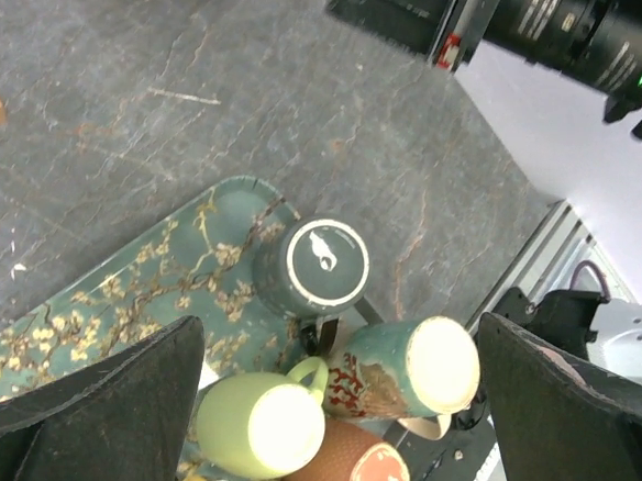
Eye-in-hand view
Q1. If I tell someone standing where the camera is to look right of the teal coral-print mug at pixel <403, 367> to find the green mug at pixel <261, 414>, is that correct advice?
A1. no

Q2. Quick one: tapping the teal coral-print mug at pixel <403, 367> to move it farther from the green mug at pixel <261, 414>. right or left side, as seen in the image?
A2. left

